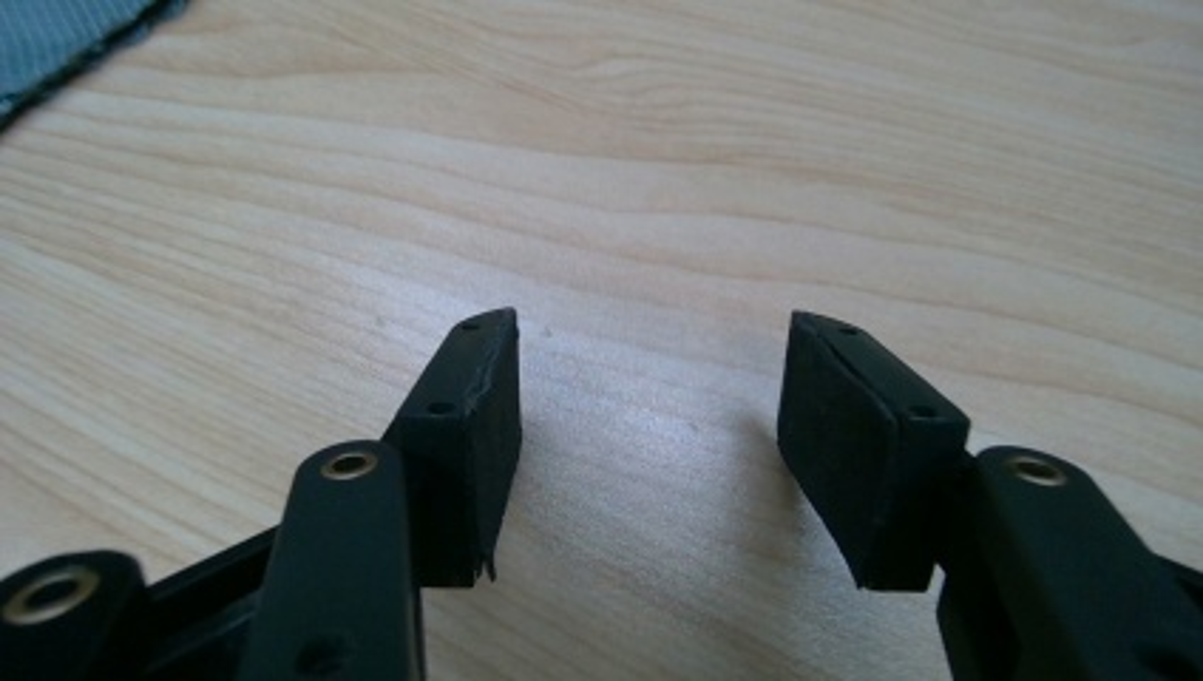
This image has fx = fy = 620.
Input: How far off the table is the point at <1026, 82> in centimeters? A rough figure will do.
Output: 0
